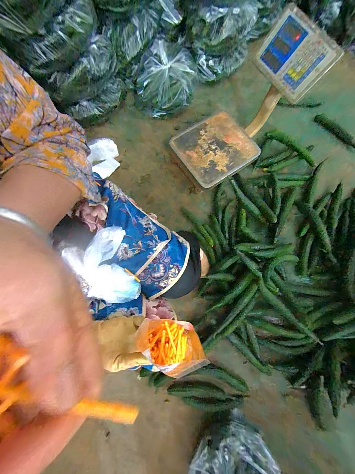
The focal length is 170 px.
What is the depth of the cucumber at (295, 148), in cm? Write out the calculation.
Edges: (266, 132), (315, 164)
Real size ≈ 27.8 cm
Size in the image = √((315 - 266)² + (164 - 132)²) = 59 px
Distance from the camera = focal length · real size / size in the image = 170 · 27.8 / 59 = 80.1 cm
